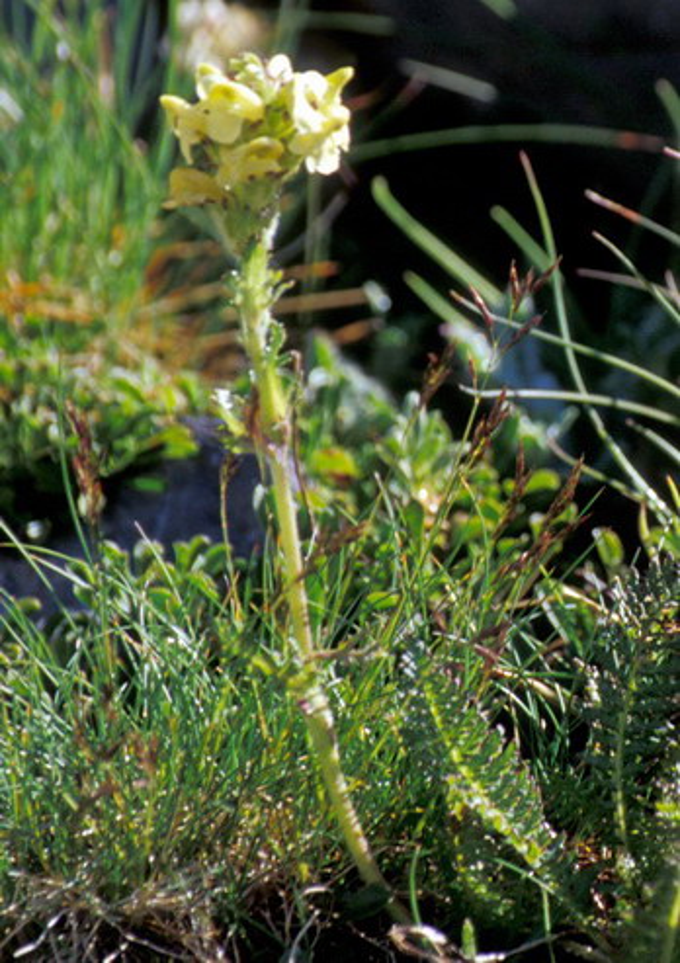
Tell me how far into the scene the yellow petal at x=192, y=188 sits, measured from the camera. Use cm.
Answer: 39.3 cm, roughly.
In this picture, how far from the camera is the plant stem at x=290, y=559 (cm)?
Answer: It's about 40.1 cm away.
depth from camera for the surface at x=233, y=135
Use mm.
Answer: 382 mm from the camera.
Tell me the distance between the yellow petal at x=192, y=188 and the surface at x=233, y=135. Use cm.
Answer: Roughly 1.6 cm.
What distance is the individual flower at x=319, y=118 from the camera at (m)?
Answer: 0.386 m from the camera.
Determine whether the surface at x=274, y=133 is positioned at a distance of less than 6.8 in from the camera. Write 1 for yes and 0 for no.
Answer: 0
